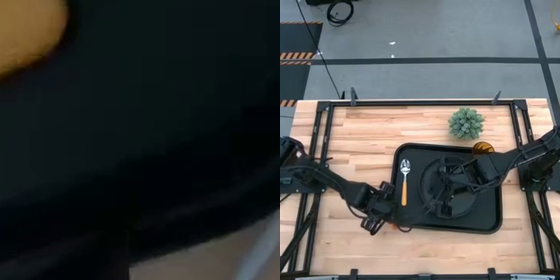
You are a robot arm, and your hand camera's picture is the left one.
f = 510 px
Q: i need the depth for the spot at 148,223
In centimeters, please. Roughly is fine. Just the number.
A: 12
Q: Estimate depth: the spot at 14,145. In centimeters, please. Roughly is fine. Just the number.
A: 14
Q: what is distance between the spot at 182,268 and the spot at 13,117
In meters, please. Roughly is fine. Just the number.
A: 0.06
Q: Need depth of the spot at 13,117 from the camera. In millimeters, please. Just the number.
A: 137
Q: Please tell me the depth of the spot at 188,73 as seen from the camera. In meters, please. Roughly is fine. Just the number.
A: 0.13
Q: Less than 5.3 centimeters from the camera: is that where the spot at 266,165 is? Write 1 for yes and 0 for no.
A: 0
